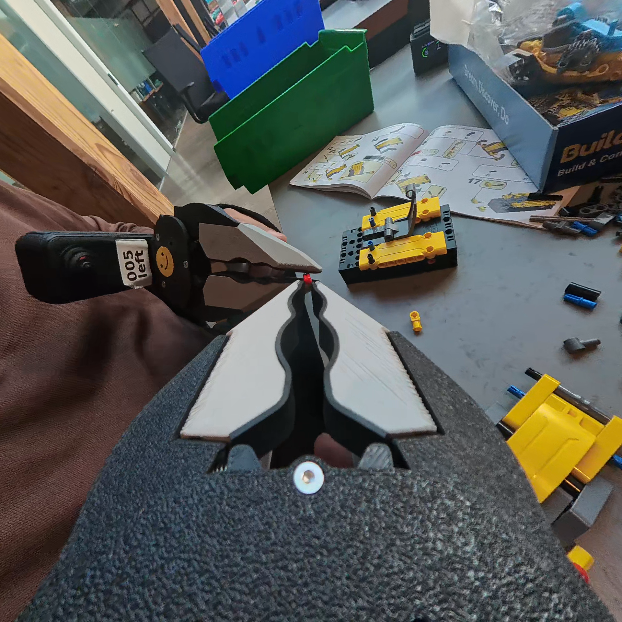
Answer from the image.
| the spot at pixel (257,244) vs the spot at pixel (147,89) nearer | The spot at pixel (257,244) |
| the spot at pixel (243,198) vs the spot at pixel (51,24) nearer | The spot at pixel (243,198) |
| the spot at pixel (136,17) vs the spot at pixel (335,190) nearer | The spot at pixel (335,190) |
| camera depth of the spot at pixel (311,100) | 0.41 m |
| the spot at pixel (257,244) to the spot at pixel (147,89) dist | 6.08 m |
